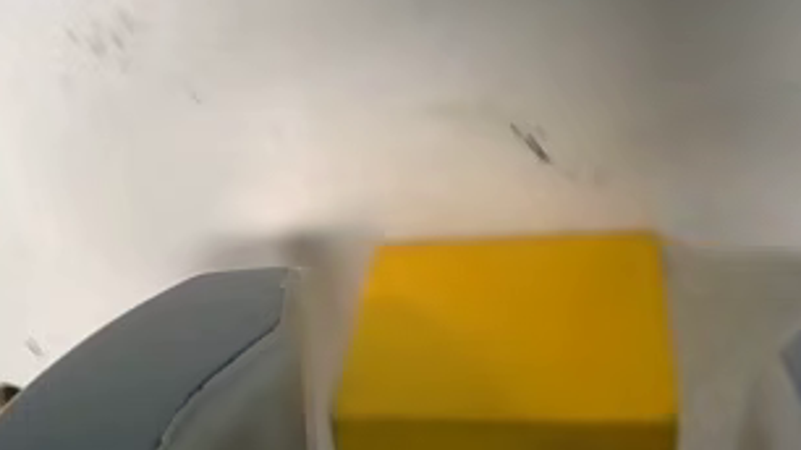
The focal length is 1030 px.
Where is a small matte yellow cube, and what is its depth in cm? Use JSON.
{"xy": [506, 396], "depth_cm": 11.4}
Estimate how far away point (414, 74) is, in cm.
13.4
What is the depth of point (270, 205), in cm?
15.1
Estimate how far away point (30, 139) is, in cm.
15.2
